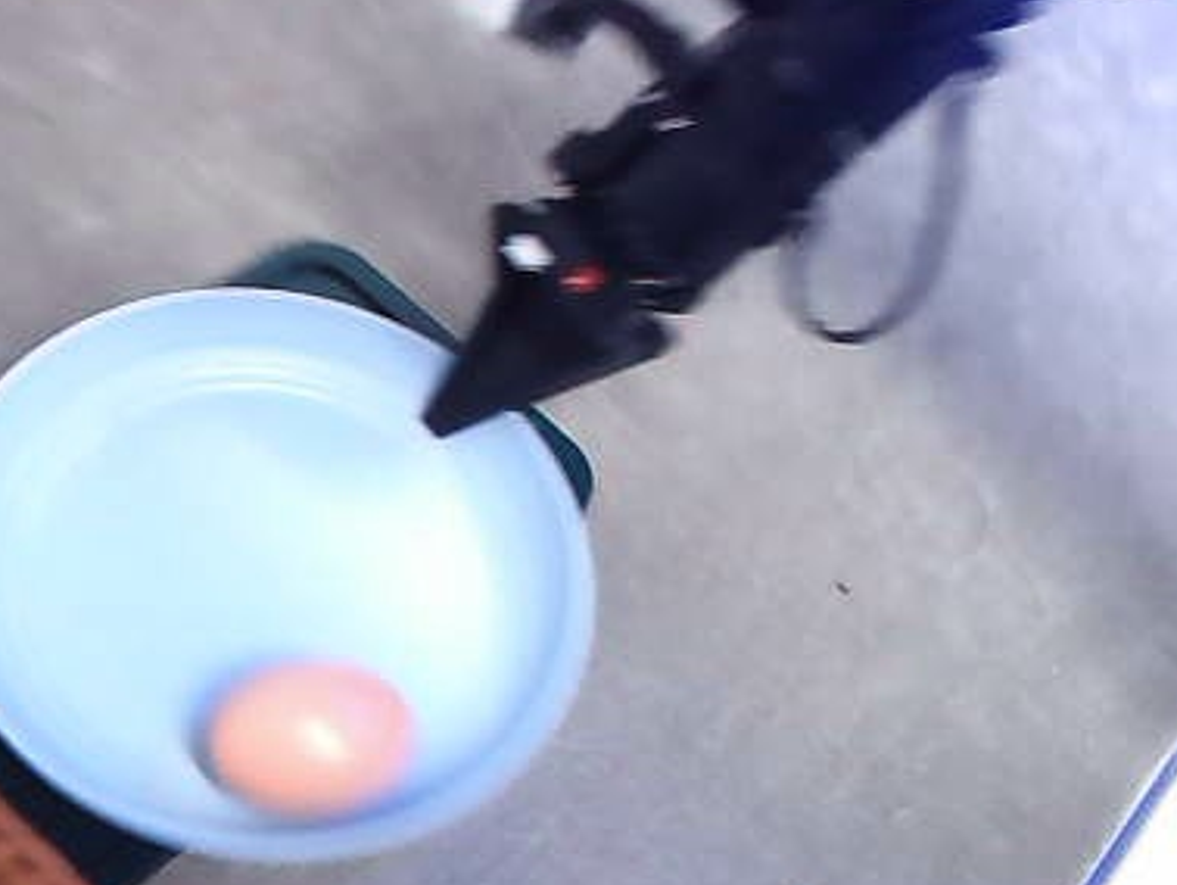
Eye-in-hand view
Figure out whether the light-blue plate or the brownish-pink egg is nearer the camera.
the brownish-pink egg
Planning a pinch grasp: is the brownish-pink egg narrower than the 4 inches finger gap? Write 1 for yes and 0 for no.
1
